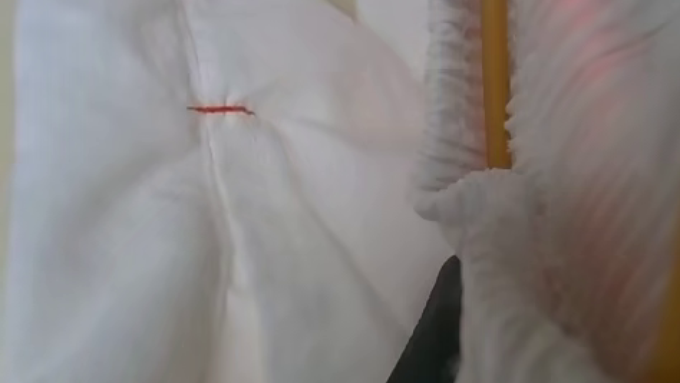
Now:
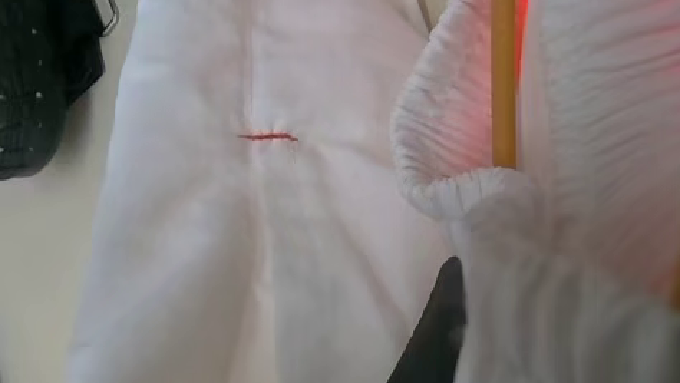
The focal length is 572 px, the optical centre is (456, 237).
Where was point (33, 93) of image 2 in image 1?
out of view
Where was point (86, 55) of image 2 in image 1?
out of view
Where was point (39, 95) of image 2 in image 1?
out of view
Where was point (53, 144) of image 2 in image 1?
out of view
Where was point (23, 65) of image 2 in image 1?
out of view
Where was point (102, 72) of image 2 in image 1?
out of view
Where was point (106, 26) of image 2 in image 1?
out of view
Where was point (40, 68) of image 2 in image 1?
out of view
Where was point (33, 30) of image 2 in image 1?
out of view
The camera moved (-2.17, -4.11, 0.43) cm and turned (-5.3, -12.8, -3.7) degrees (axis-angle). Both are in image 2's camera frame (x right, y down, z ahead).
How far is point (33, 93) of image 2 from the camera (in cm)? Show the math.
Same point in image 1: out of view, so can't triangulate
Depth ≈ 31.8 cm
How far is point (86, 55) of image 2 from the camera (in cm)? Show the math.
Same point in image 1: out of view, so can't triangulate
Depth ≈ 33.5 cm
